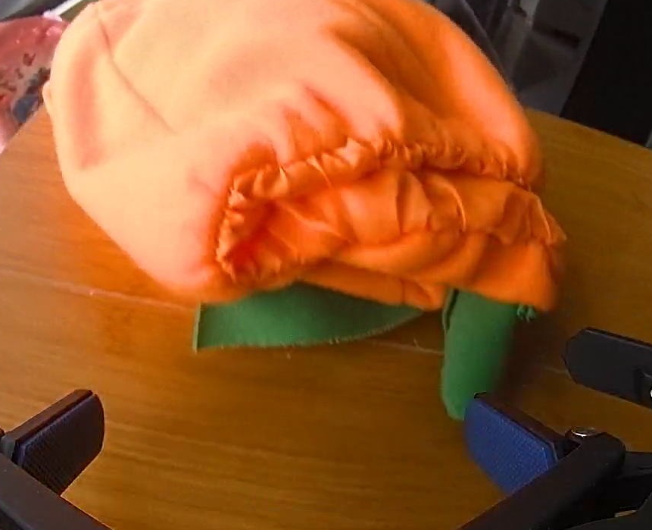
The z-distance from the camera to the pink printed cloth at <12, 86> is seventy-eight centimetres.
The z-distance from the camera to the orange garment at <281, 116> is fifteen centimetres.
The z-distance from the camera to the point at <502, 195> is seventeen centimetres.
The z-distance from the camera to the point at <637, 12> is one hundred twenty-nine centimetres.
The z-distance from the camera to the point at <363, 166> is fifteen centimetres.
